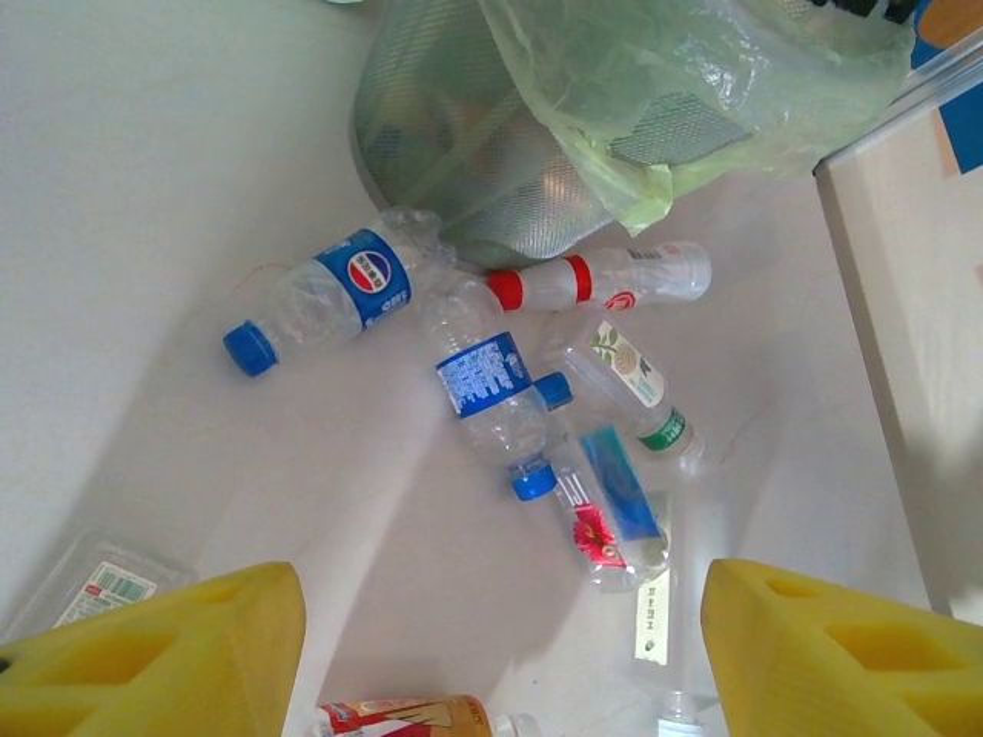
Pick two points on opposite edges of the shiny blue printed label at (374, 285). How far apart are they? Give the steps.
True size ≈ 5.2 cm
Edges: (345, 241), (392, 311)
Apparent size = √((392 − 345)² + (311 − 241)²) = 84 px
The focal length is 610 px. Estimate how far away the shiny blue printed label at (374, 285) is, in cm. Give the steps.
Distance from the camera = focal length × true size / apparent size = 610 × 5.2 / 84 = 37.8 cm
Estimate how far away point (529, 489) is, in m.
0.41
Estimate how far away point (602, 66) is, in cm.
25.8
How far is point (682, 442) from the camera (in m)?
0.49
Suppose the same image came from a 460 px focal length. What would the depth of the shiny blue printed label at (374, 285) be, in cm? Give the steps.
Distance from the camera = focal length × true size / apparent size = 460 × 5.2 / 84 = 28.5 cm
